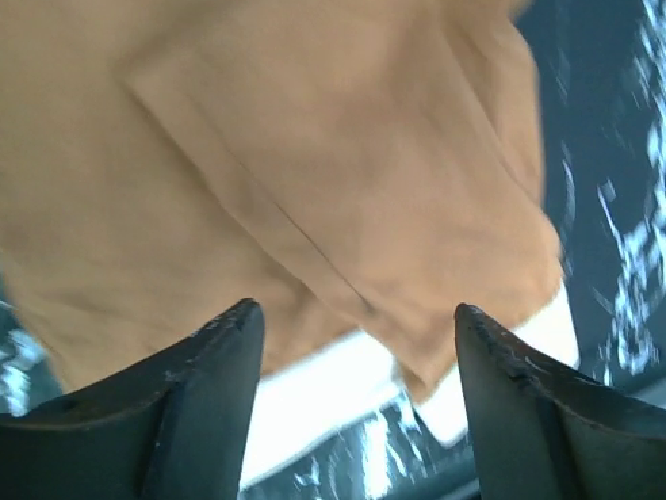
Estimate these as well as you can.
The camera is separated from the spot at column 313, row 344 by 0.209 m.
Looking at the spot at column 190, row 342 and the spot at column 149, row 266, the camera sits closer to the spot at column 190, row 342.
The spot at column 149, row 266 lies at a distance from the spot at column 313, row 344 of about 0.070 m.
Relative to the camera, the spot at column 29, row 21 sits at a depth of 0.145 m.
As the crow flies, the spot at column 91, row 381 to the spot at column 190, row 342 is 0.083 m.
In this image, the depth of the spot at column 3, row 346 is roughly 0.162 m.
Out of the spot at column 487, row 271 and the spot at column 91, row 381, closest to the camera is the spot at column 91, row 381.
The spot at column 29, row 21 and the spot at column 487, row 271 sit about 0.178 m from each other.
